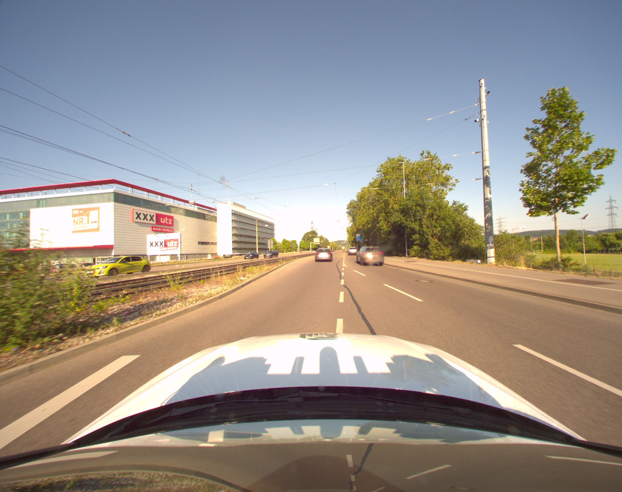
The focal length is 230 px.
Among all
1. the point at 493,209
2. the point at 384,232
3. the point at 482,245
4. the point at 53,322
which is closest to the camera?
the point at 53,322

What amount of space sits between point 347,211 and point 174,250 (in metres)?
42.1

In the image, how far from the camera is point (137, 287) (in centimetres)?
1119

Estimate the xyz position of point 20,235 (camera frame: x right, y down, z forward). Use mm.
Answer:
(-4382, -129, 3464)

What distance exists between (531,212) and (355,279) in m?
10.2

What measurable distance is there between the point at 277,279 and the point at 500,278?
9748 millimetres

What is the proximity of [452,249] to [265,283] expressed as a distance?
16932 mm

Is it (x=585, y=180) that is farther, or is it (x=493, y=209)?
(x=493, y=209)

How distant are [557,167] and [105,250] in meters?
103

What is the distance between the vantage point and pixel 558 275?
31.7 ft

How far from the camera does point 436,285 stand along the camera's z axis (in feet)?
29.5

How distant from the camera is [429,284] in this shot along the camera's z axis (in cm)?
935

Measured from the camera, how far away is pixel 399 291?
26.0ft

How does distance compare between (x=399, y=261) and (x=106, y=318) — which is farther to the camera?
(x=399, y=261)

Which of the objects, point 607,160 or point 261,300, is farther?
point 607,160

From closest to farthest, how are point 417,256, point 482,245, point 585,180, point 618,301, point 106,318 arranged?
point 106,318 < point 618,301 < point 585,180 < point 482,245 < point 417,256

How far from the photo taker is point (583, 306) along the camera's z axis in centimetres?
579

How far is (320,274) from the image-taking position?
13.2m

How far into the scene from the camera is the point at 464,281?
10.1 metres

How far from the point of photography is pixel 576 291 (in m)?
6.75

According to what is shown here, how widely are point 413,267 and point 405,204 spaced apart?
509 inches

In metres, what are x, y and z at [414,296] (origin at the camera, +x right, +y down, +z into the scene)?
(3.01, 1.55, 7.07)

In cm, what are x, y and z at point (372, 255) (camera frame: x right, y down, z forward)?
(444, 85, 1807)
